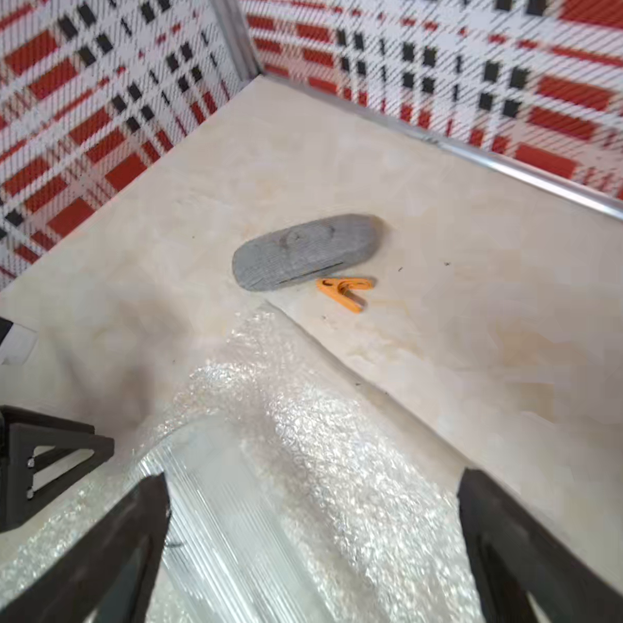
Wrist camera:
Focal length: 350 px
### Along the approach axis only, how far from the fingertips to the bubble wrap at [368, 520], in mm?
About 116 mm.

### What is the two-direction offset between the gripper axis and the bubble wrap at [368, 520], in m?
The gripper should go 0.049 m to the right and 0.178 m down.

